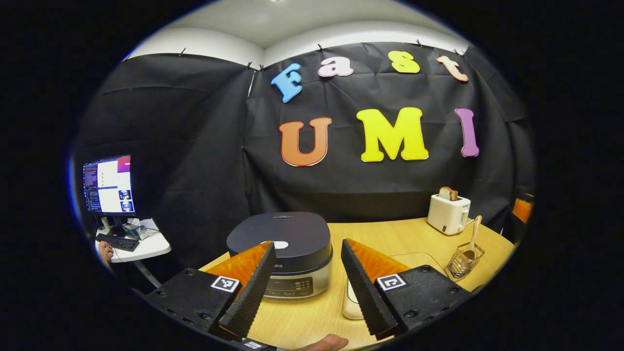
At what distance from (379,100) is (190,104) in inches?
41.26

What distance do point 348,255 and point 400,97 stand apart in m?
0.793

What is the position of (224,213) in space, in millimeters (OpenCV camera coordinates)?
(-530, 251, 822)

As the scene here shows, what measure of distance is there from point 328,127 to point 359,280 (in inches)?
29.87

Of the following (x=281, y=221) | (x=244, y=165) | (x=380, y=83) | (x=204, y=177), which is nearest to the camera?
(x=281, y=221)

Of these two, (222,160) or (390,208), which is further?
(222,160)

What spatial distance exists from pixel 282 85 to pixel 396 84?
0.710 meters

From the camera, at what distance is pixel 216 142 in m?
0.785

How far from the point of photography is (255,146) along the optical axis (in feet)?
2.907

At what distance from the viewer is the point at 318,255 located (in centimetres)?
20.4

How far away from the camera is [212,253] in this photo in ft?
2.381

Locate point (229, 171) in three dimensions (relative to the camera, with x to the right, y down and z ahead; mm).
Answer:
(-499, -38, 856)

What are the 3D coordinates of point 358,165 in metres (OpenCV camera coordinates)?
(0.220, -0.062, 0.689)

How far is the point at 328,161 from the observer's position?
742 mm

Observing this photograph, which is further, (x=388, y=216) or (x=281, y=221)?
(x=388, y=216)

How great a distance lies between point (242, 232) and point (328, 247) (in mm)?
169

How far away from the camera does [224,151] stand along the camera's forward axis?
2.715 feet

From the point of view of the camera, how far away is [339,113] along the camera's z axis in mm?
715

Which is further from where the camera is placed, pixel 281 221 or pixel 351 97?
pixel 351 97

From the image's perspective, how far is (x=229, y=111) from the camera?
2.733 feet

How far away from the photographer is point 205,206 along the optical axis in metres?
0.736

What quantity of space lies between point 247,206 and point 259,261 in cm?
93.1

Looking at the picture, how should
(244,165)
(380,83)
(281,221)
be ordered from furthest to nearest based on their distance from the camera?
(244,165), (380,83), (281,221)
